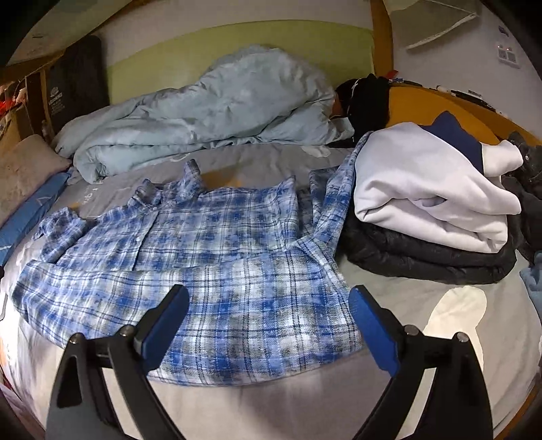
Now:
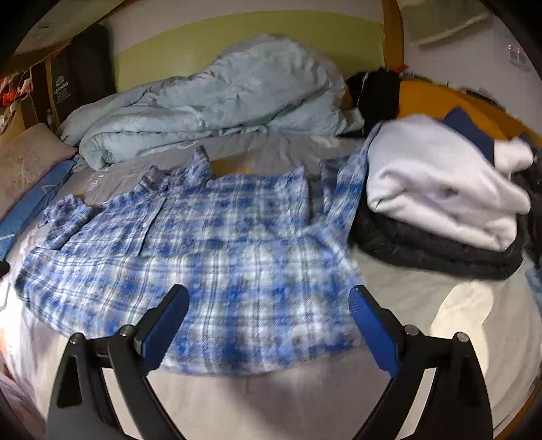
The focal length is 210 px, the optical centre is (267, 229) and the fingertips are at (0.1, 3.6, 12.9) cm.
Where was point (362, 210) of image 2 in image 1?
[350, 220]
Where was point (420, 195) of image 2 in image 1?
[408, 203]
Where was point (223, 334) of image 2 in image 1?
[215, 346]
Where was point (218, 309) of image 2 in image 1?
[209, 322]
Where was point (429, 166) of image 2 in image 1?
[415, 175]
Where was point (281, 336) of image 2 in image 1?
[271, 347]
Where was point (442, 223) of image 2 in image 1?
[431, 230]
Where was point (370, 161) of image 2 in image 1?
[357, 172]
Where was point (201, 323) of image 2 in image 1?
[193, 335]
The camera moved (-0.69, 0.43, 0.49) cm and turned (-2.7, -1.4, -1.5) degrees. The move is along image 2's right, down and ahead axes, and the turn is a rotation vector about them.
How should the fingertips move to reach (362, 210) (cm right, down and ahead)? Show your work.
Match in image 1: (350, 220)
Lens distortion: small
Corrected for the turn = (350, 220) rotated by (2.7, 1.4, 1.5) degrees = (357, 212)
Shift in x = 357 - 362 = -5 px, too small to triangulate
Depth by eye ≈ 23.4 cm
Right of the camera ≈ 11.5 cm
Down from the camera ≈ -2.4 cm
Offset = (right, down, depth) - fingertips = (11.5, -2.4, 23.4) - (0.1, 3.6, 12.9) = (11.4, -6.0, 10.5) cm
If I closed now, would that point be between the fingertips? no
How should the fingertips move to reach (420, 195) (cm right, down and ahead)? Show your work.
Match in image 1: (408, 203)
Lens distortion: too large to triangulate
Depth by eye ≈ 18.5 cm
Right of the camera ≈ 17.0 cm
Down from the camera ≈ -3.8 cm
Offset = (right, down, depth) - fingertips = (17.0, -3.8, 18.5) - (0.1, 3.6, 12.9) = (16.9, -7.4, 5.6) cm
If I closed now, would that point be between the fingertips? no
